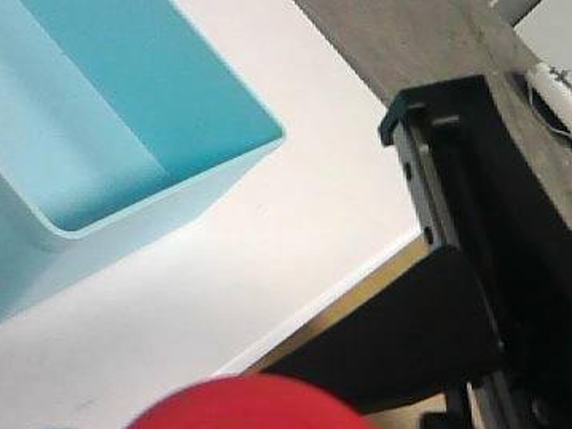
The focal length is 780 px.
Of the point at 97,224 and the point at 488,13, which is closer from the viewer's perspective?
the point at 97,224

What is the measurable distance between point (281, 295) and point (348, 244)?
120mm

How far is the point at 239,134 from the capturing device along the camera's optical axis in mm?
570

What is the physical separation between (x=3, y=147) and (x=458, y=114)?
37.9 cm

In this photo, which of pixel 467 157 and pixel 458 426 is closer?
pixel 458 426

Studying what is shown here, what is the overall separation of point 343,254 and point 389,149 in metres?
0.22

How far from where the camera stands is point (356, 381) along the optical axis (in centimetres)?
15.3

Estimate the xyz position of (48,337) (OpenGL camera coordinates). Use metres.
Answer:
(-0.135, -0.070, -0.440)

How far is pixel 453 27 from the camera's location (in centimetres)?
125.5

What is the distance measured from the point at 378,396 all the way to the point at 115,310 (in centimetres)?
35.5

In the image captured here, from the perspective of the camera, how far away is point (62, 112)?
54.4 cm

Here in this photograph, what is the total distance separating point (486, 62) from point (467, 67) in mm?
94

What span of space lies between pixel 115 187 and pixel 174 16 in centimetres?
13.0

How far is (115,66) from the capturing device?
582 mm

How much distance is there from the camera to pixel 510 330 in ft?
0.51

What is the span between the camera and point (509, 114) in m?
1.18

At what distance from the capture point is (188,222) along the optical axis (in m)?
0.57

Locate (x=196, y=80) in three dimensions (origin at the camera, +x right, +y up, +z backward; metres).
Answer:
(-0.064, 0.096, -0.566)

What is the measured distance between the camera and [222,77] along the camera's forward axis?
560 mm

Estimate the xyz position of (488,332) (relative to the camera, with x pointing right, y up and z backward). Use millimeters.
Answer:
(40, -23, -154)

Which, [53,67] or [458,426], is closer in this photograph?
[458,426]

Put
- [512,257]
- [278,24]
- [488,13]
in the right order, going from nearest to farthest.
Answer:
[512,257] < [278,24] < [488,13]

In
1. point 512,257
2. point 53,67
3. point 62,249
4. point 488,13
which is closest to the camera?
point 512,257
